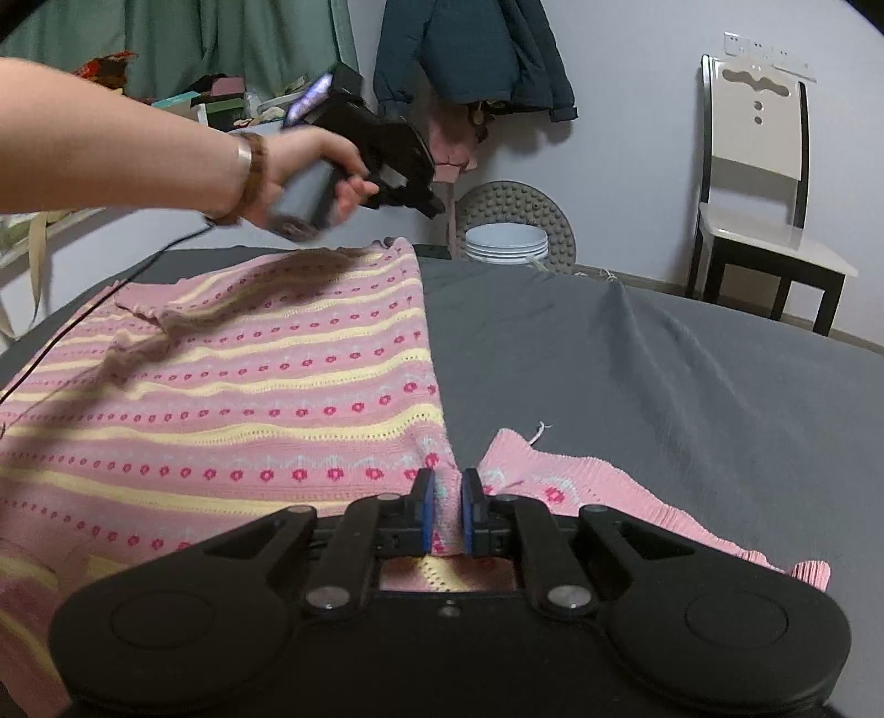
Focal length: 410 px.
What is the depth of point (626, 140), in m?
1.063
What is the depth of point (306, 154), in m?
0.251
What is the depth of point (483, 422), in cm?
20.3
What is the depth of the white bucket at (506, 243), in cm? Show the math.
True size ≈ 23.7 cm
Opposite edges: (464, 244), (548, 244)
Apparent size = 548 − 464 = 84 px
Distance = focal length × true size ÷ apparent size = 410 × 23.7 ÷ 84 = 115.7 cm
